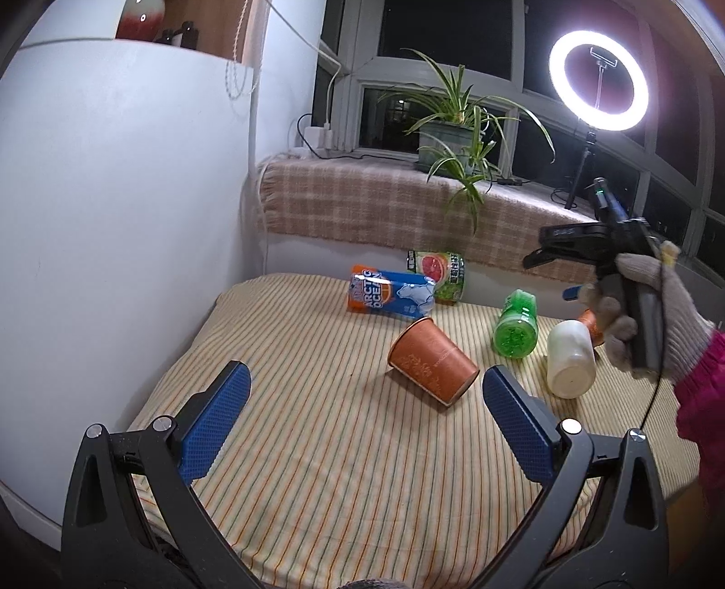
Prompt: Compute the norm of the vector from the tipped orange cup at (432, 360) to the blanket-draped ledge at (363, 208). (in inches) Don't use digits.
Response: Twelve inches.

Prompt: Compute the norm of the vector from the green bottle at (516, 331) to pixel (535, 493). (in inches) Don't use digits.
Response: Eight inches.

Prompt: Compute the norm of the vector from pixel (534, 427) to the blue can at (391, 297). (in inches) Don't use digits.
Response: Thirteen inches.

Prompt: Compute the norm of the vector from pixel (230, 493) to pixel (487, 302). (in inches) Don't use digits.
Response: Twenty inches.

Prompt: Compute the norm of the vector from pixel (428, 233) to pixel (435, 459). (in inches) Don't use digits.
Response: Fourteen inches.

